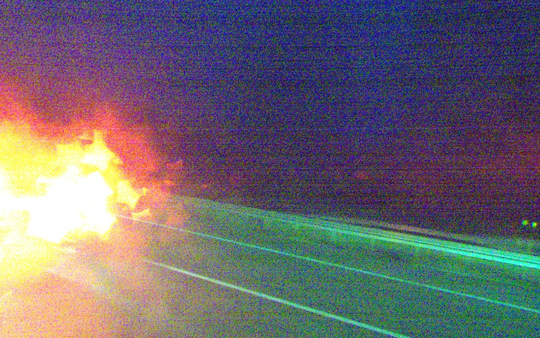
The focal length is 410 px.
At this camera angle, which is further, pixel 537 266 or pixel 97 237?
pixel 537 266

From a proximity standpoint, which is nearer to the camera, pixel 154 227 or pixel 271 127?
pixel 154 227

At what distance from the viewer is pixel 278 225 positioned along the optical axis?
16196mm

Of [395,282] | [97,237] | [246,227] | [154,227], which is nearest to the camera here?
[97,237]

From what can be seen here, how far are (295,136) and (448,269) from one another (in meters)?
32.0

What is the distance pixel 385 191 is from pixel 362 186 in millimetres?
1834

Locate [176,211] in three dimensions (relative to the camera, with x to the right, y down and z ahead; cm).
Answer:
(-393, 172, 1686)

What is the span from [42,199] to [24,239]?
0.39 m

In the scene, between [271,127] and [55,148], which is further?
[271,127]

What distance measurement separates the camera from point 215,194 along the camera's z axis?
21196 mm

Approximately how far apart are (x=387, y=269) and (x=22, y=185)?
7364 millimetres

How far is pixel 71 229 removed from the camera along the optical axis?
12.7ft

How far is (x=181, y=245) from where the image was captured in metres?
9.09

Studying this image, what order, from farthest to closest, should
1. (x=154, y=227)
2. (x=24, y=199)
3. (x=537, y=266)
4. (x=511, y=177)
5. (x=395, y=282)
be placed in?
1. (x=511, y=177)
2. (x=154, y=227)
3. (x=537, y=266)
4. (x=395, y=282)
5. (x=24, y=199)

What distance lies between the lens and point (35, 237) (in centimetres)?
349

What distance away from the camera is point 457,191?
2290 cm

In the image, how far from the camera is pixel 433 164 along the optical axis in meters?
24.7

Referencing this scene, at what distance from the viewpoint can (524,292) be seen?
10194 millimetres

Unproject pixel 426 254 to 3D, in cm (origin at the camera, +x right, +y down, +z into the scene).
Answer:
(465, 246, 1204)

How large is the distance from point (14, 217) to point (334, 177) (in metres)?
24.9

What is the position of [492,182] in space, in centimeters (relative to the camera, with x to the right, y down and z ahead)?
(1242, 72, 2274)

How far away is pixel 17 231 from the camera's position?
3376mm

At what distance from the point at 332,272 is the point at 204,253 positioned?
277 cm
